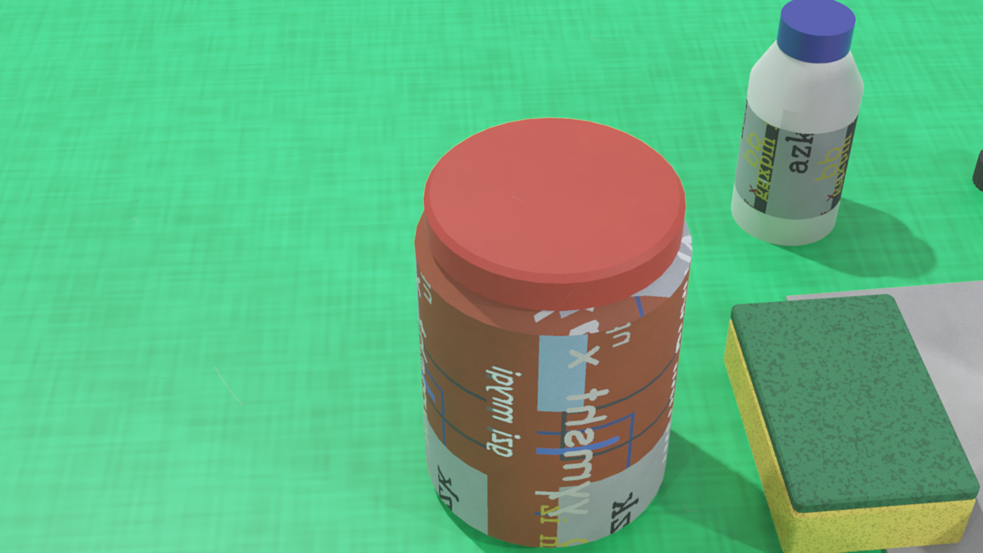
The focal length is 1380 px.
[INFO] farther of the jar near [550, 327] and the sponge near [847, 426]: sponge
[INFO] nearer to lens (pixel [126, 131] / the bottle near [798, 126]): bottle near [798, 126]
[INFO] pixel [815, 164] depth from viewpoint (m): 0.580
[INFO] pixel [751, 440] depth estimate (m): 0.517
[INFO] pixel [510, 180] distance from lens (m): 0.436
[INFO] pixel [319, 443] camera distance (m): 0.526
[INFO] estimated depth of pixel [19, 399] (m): 0.543
